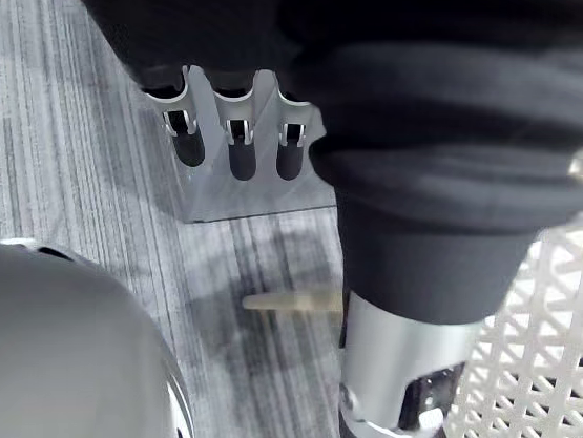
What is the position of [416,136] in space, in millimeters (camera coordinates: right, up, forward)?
(21, 14, 53)

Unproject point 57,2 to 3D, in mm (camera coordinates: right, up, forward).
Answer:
(-438, 405, 614)

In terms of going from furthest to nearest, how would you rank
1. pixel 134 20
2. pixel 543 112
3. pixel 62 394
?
pixel 62 394 → pixel 134 20 → pixel 543 112

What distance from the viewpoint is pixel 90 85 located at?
1.910ft

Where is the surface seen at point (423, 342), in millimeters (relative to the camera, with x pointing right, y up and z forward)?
(30, -28, 70)

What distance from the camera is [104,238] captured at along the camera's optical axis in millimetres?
515

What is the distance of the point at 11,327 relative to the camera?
5.67 inches

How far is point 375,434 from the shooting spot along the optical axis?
0.09 m

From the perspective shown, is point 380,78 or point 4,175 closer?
point 380,78

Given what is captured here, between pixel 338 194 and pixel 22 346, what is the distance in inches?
6.22

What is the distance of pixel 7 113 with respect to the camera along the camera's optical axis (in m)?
0.55

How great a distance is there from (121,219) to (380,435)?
540 millimetres

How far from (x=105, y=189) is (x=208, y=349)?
1.020 ft

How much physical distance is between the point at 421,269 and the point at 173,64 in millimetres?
85

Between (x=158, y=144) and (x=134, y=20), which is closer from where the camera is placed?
(x=134, y=20)

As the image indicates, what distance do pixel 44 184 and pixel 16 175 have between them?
0.04 metres

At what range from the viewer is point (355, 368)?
0.268 ft

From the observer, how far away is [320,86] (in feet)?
0.20

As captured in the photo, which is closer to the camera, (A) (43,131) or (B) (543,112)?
(B) (543,112)

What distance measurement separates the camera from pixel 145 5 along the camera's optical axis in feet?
0.24

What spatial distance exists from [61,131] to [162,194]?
0.638 ft

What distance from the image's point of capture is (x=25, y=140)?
54.0 cm

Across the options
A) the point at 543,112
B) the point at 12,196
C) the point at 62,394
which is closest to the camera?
the point at 543,112
